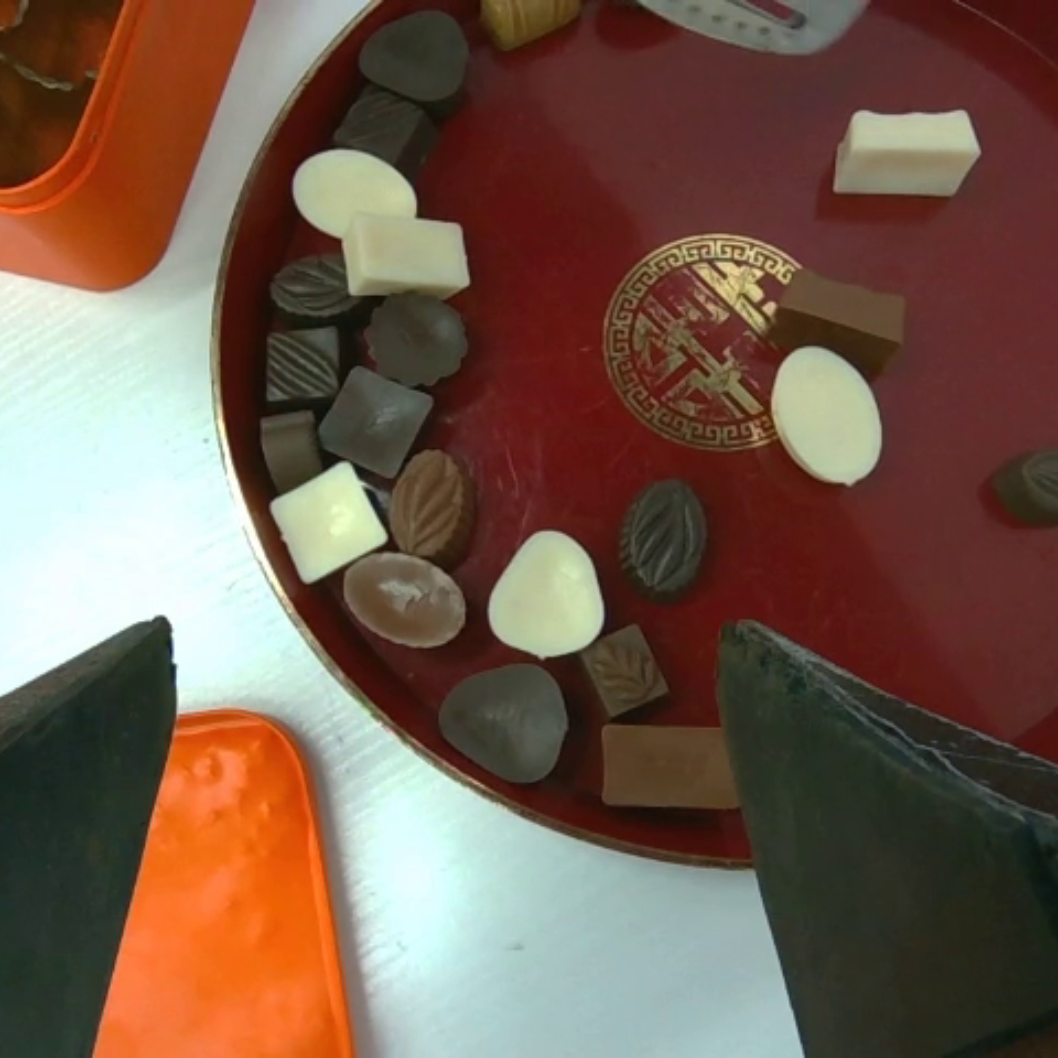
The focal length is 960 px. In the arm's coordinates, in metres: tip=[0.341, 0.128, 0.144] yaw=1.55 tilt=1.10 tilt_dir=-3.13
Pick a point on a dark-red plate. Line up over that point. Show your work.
Dark-red plate: pixel (629, 175)
Spot straight below the gripper: (477, 679)
Error right in the image ≈ 0.049 m
Error up in the image ≈ 0.159 m
Image right, in the arm's axes = (cos(yaw), sin(yaw)) = (cos(1.55), sin(1.55)) = (0.021, 1.000)
Image up, in the arm's axes = (-sin(yaw), cos(yaw)) = (-1.000, 0.021)
Move = error right * image right + error up * image up = 0.049 * (0.021, 1.000) + 0.159 * (-1.000, 0.021) = (-0.158, 0.052) m
Goal = tip + move = (0.341, 0.128) + (-0.158, 0.052) = (0.183, 0.180) m
Distance to move = sqrt((-0.158)^2 + 0.052^2) = 0.166 m
Lined up before the move (within 0.02 m)? 0.166 >= 0.02, so no
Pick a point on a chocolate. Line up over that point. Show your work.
Chocolate: pixel (505, 706)
Spot straight below the gripper: (477, 679)
Error right in the image ≈ 0.007 m
Error up in the image ≈ -0.008 m
Image right, in the arm's axes = (cos(yaw), sin(yaw)) = (cos(1.55), sin(1.55)) = (0.021, 1.000)
Image up, in the arm's axes = (-sin(yaw), cos(yaw)) = (-1.000, 0.021)
Move = error right * image right + error up * image up = 0.007 * (0.021, 1.000) + (-0.008) * (-1.000, 0.021) = (0.008, 0.007) m
Goal = tip + move = (0.341, 0.128) + (0.008, 0.007) = (0.349, 0.135) m
Distance to move = sqrt(0.008^2 + 0.007^2) = 0.011 m
Lined up before the move (within 0.02 m)? 0.011 < 0.02, so yes
